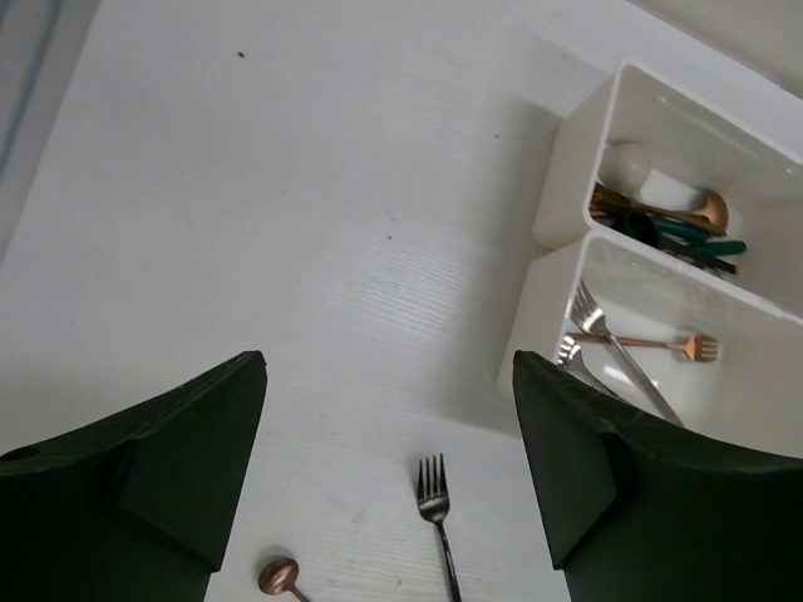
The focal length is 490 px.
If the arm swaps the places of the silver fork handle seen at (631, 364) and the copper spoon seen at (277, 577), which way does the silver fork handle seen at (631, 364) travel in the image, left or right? left
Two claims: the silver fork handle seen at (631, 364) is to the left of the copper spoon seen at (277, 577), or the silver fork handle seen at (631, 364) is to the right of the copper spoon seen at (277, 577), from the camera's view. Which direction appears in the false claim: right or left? left
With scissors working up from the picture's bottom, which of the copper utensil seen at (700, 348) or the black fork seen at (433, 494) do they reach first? the black fork
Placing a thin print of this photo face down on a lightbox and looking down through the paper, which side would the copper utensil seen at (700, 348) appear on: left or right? left
